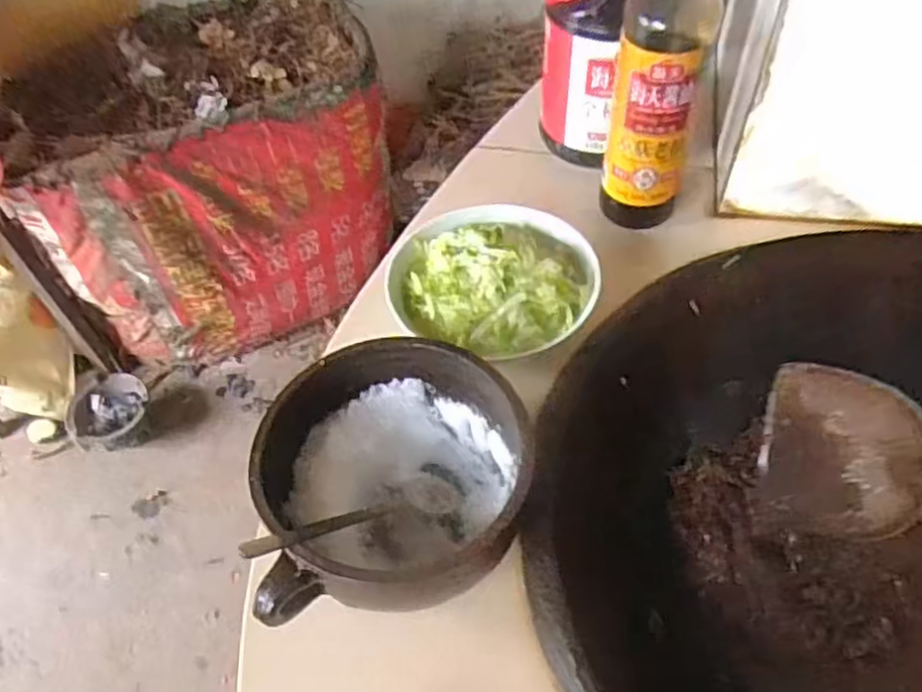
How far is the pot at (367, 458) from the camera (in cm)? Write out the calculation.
Edge pixels: (246, 476), (531, 476)
Real size ≈ 17.5 cm
Size in the image = 531 − 246 = 285 px
Focal length ≈ 720 px
Depth = focal length × real size / size in the image = 720 × 17.5 / 285 = 44.2 cm
